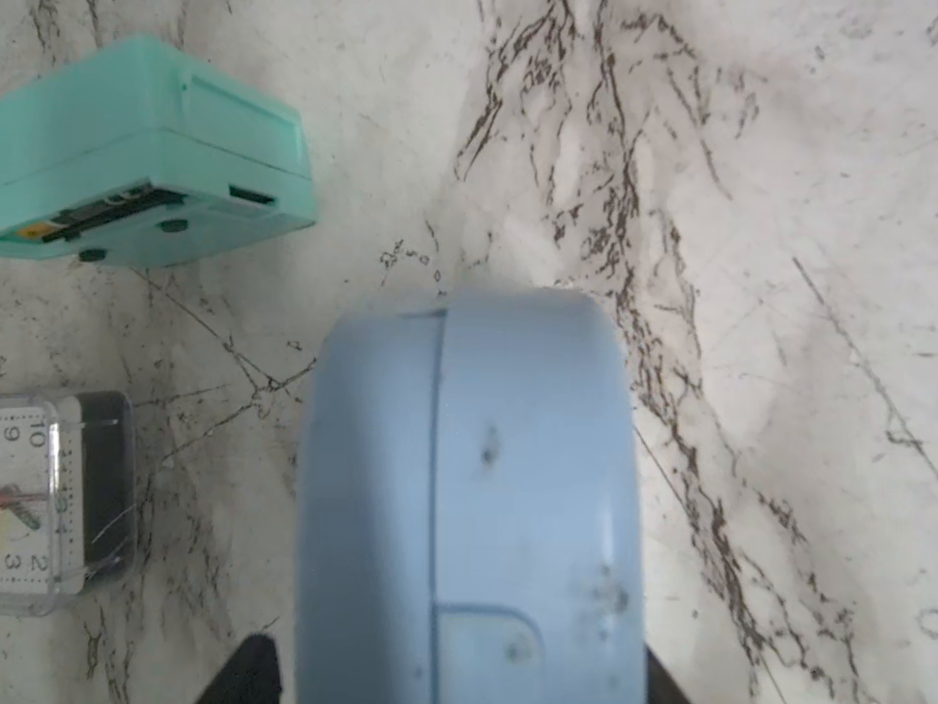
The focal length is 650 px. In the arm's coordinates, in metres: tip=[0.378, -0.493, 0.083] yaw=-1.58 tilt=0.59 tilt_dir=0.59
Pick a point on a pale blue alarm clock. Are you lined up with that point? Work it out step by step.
Pale blue alarm clock: at (471, 563)
Where the gripper would land: (431, 668)
Offset right in the image ≈ 0.015 m
Offset up in the image ≈ 0.025 m
Image right, in the arm's axes = (cos(yaw), sin(yaw)) = (cos(-1.58), sin(-1.58)) = (-0.009, -1.000)
Image up, in the arm's axes = (-sin(yaw), cos(yaw)) = (1.000, -0.009)
Move = offset right · image right + offset up · image up = 0.015 · (-0.009, -1.000) + 0.025 · (1.000, -0.009) = (0.025, -0.015) m
New position = tip + move = (0.378, -0.493) + (0.025, -0.015) = (0.403, -0.508) m
Distance to move = √(0.025² + (-0.015)²) = 0.029 m
Lined up (within 0.02 m)? 0.029 ≥ 0.02, so no
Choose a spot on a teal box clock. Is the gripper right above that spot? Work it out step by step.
Teal box clock: at (133, 161)
Where the gripper would land: (431, 668)
Offset right in the image ≈ -0.060 m
Offset up in the image ≈ 0.074 m
Image right, in the arm's axes = (cos(yaw), sin(yaw)) = (cos(-1.58), sin(-1.58)) = (-0.009, -1.000)
Image up, in the arm's axes = (-sin(yaw), cos(yaw)) = (1.000, -0.009)
Move = offset right · image right + offset up · image up = -0.060 · (-0.009, -1.000) + 0.074 · (1.000, -0.009) = (0.075, 0.059) m
New position = tip + move = (0.378, -0.493) + (0.075, 0.059) = (0.453, -0.434) m
Distance to move = √(0.075² + 0.059²) = 0.095 m
Lined up (within 0.02 m)? 0.095 ≥ 0.02, so no
